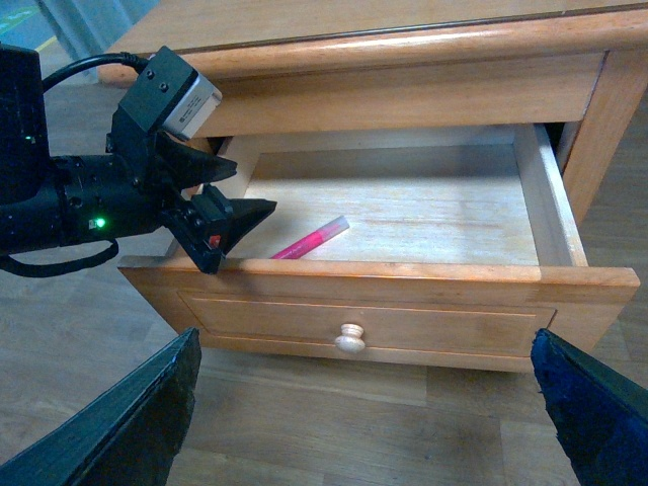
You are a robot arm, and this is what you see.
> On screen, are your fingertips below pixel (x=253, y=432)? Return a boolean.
False
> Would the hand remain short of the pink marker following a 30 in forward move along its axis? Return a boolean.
False
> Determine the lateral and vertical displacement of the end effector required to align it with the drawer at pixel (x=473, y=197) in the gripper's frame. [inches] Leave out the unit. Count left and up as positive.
[-6.1, -4.1]
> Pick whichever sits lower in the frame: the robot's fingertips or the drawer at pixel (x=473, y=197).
The robot's fingertips
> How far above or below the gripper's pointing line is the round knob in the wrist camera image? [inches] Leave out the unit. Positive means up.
-6.3
